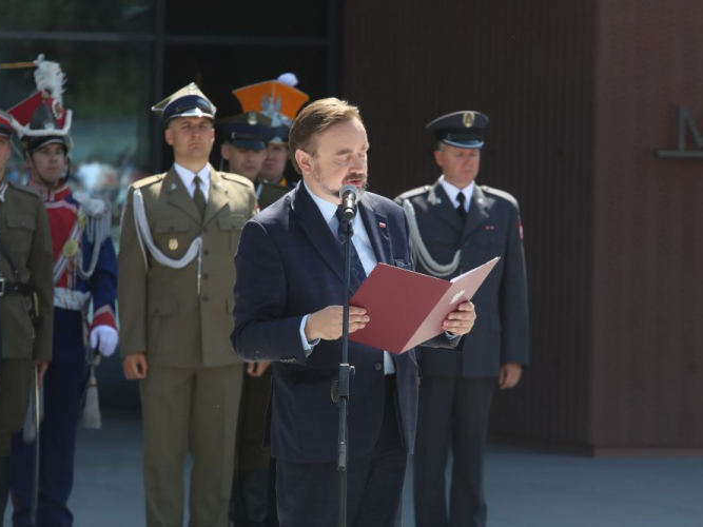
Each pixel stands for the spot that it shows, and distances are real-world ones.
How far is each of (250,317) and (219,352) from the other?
4.33 metres

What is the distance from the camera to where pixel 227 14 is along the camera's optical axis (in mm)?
21873

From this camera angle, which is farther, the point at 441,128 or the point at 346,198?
the point at 441,128

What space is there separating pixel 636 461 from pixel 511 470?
1.01 metres

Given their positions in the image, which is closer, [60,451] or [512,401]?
[60,451]

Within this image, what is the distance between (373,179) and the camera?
21.0 m

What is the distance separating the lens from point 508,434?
19.3m

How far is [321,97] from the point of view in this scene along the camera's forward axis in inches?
866

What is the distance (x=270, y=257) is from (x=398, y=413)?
560 mm

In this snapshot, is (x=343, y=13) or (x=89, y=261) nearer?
(x=89, y=261)

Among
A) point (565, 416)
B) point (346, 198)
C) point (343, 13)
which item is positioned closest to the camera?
point (346, 198)

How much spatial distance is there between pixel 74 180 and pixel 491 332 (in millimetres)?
8982

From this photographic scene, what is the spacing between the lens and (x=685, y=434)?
18.5 meters

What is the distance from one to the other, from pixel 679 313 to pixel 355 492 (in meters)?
10.6

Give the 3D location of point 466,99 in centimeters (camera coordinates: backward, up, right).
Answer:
(-1967, 111, 78)

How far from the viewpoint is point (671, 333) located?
60.2 ft

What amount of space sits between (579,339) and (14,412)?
6.31 m

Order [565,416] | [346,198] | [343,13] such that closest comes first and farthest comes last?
[346,198]
[565,416]
[343,13]

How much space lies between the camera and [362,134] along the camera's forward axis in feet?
26.6

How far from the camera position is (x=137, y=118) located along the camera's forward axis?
21887 mm

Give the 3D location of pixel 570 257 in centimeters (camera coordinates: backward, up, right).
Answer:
(-1838, 4, 139)

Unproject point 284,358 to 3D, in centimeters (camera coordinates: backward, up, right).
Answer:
(-791, -26, -18)

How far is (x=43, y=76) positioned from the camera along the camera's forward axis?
14638mm
